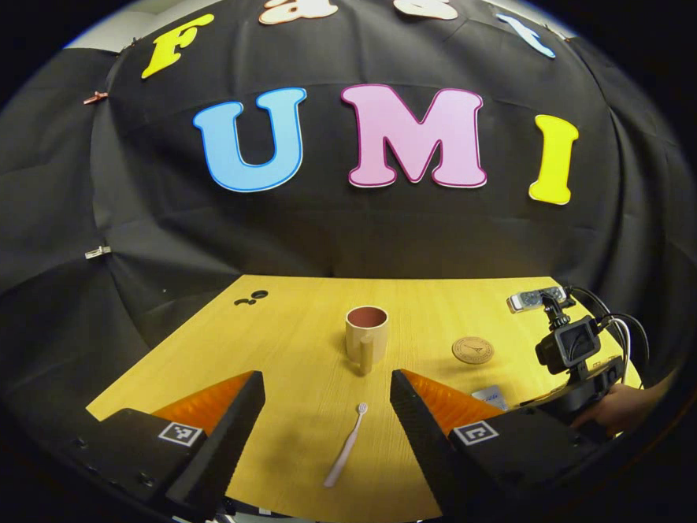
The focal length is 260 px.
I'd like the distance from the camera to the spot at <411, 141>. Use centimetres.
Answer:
53cm
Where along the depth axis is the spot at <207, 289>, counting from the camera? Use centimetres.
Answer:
81cm
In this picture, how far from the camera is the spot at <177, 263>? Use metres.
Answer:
0.73m
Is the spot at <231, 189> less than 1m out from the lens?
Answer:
Yes
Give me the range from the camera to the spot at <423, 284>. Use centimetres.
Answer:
73cm
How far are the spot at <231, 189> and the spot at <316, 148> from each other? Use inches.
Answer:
11in
